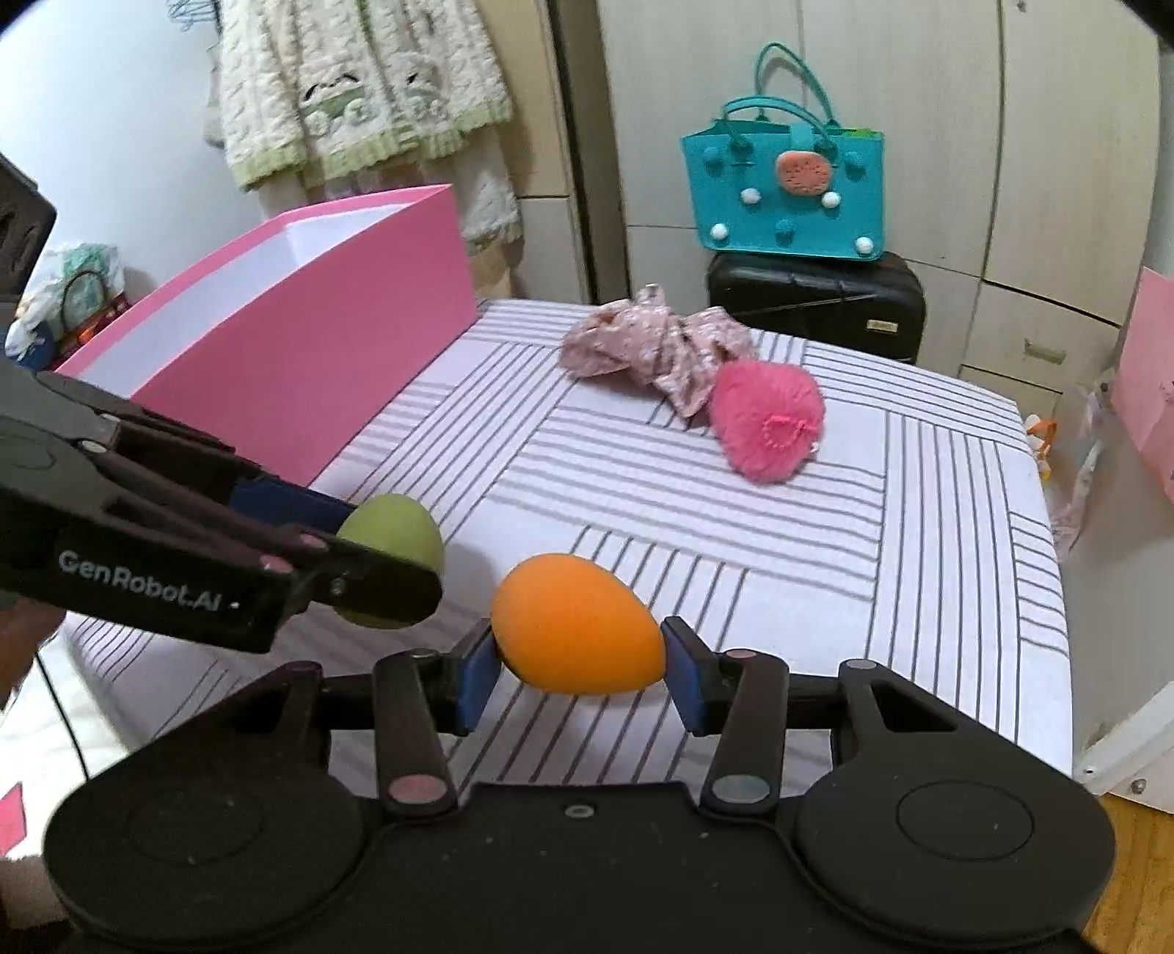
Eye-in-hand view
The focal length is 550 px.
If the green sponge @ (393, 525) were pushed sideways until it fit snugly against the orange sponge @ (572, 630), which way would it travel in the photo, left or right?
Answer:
right
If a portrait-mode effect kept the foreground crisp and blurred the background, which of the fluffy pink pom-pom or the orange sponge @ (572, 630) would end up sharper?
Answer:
the orange sponge
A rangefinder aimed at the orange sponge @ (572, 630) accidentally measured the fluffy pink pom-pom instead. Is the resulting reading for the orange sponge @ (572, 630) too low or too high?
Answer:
too high
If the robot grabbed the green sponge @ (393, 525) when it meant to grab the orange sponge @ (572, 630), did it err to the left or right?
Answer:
left
